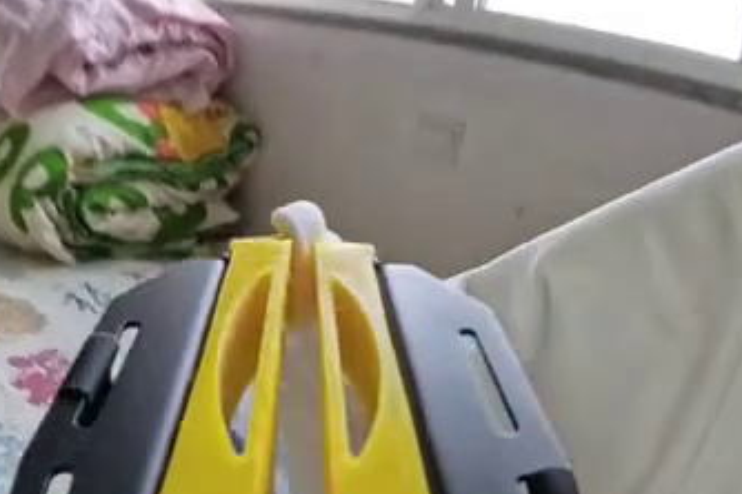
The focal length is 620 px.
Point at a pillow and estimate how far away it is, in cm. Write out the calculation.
Location: (107, 174)
Edges: (31, 250), (62, 102)
Apparent size = √((62 - 31)² + (250 - 102)²) = 151 px
Real size ≈ 35.4 cm
Distance = focal length × real size / apparent size = 620 × 35.4 / 151 = 145.4 cm
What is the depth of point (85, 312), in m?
1.194
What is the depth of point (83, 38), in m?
1.409
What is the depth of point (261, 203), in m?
1.819
